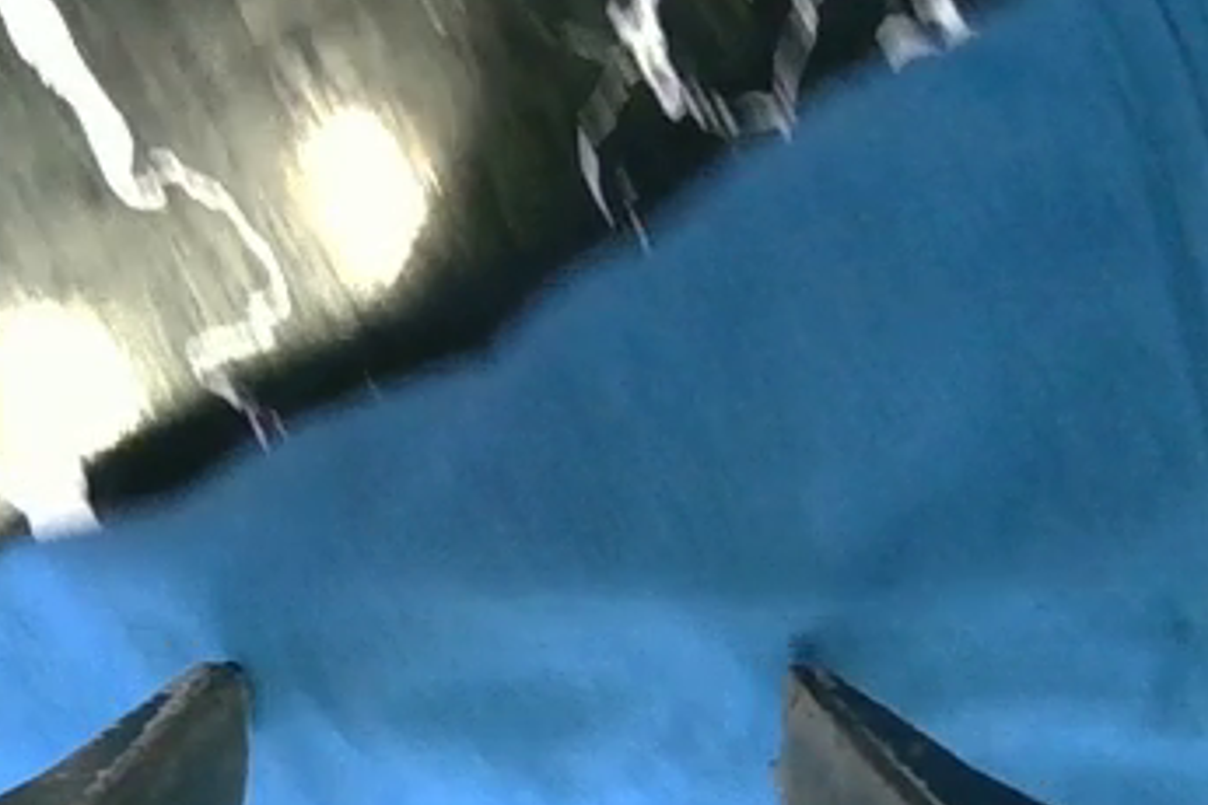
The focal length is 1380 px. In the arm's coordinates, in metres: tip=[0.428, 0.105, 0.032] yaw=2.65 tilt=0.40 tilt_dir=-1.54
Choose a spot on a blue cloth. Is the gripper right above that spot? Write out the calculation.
Blue cloth: at (978, 404)
Spot straight below the gripper: (512, 681)
Gap right in the image ≈ 0.045 m
Gap up in the image ≈ 0.037 m
Image right, in the arm's axes = (cos(yaw), sin(yaw)) = (cos(2.65), sin(2.65)) = (-0.882, 0.472)
Image up, in the arm's axes = (-sin(yaw), cos(yaw)) = (-0.472, -0.882)
Move = gap right × image right + gap up × image up = 0.045 × (-0.882, 0.472) + 0.037 × (-0.472, -0.882) = (-0.057, -0.011) m
Goal = tip + move = (0.428, 0.105) + (-0.057, -0.011) = (0.371, 0.094) m
Length of the move = √((-0.057)² + (-0.011)²) = 0.058 m
Lined up (within 0.02 m)? 0.058 ≥ 0.02, so no
